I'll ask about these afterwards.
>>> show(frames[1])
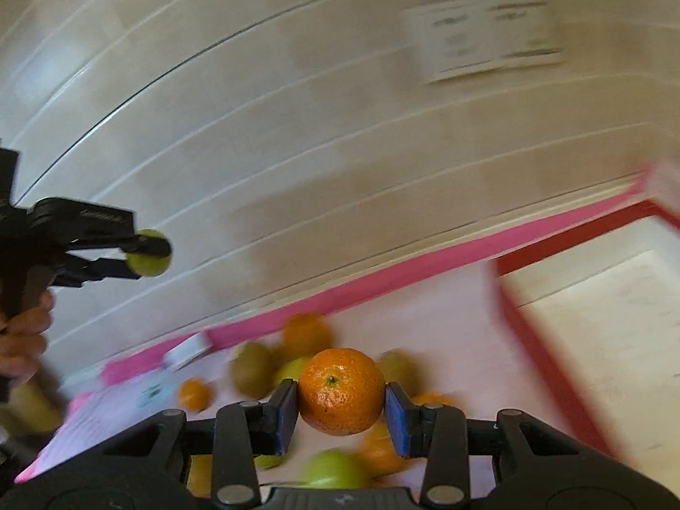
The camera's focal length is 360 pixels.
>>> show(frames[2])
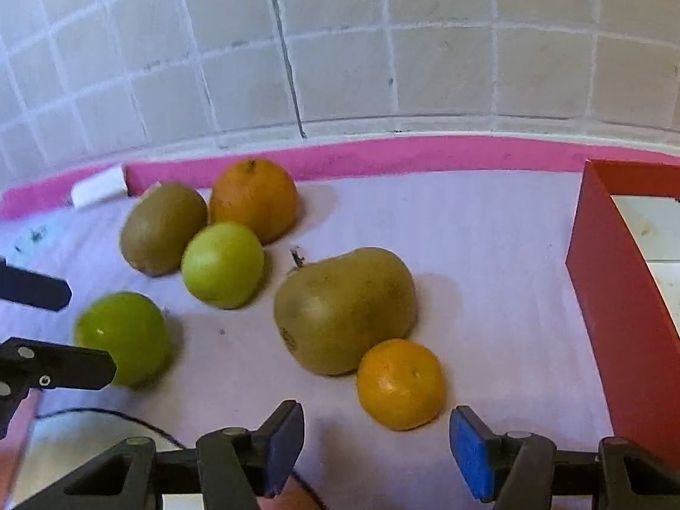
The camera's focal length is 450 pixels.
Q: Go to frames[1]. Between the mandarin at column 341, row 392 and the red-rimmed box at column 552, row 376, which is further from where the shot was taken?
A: The red-rimmed box.
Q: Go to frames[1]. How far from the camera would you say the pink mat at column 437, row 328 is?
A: 35.3 cm.
